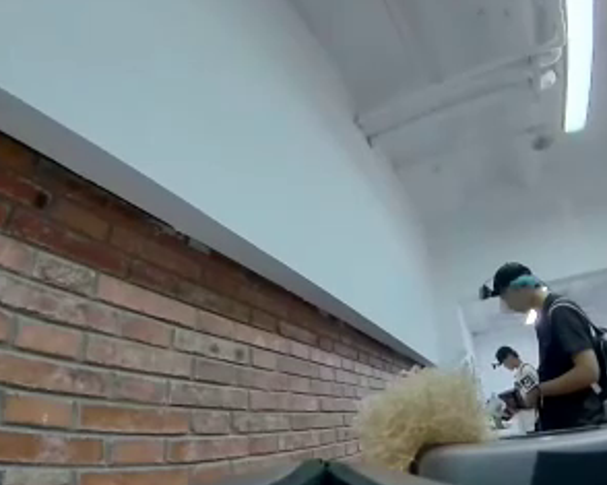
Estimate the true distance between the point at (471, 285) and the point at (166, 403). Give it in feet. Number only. 10.1
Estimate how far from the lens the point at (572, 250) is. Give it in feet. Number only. 8.2
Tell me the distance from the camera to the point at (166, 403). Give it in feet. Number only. 1.8
